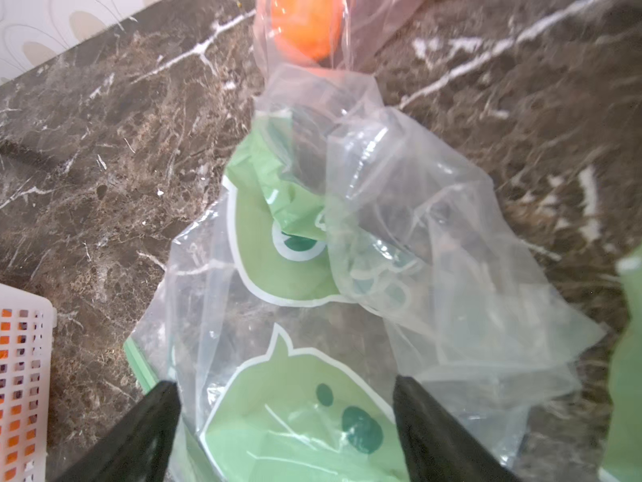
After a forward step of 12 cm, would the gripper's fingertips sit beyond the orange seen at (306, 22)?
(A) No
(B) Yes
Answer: A
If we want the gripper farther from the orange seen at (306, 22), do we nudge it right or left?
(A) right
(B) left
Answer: B
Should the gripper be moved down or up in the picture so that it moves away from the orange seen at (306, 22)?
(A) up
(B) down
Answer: B
